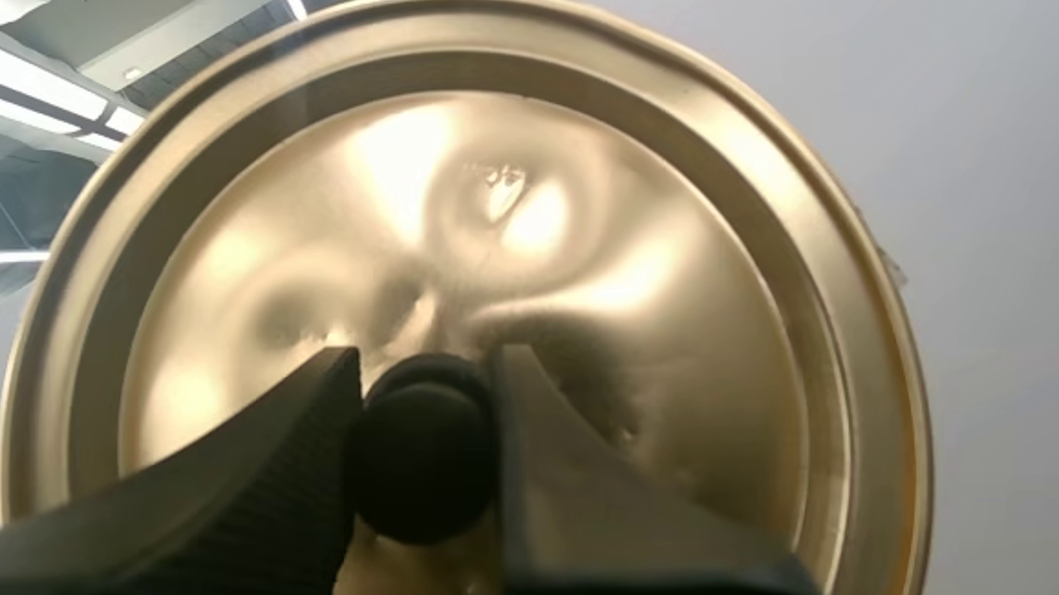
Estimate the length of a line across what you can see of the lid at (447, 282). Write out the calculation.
True span ≈ 15.9 cm
Edge pixels: (63, 229), (911, 346)
Span in the image = √((911 − 63)² + (346 − 229)²) = 856 px
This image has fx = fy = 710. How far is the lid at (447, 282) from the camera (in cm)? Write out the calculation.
Depth = focal length × true span / span in the image = 710 × 15.9 / 856 = 13.2 cm
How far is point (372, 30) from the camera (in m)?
0.140
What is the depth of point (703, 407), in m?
0.131
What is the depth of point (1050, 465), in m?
0.412
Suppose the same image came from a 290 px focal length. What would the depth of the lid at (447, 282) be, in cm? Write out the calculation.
Depth = focal length × true span / span in the image = 290 × 15.9 / 856 = 5.4 cm
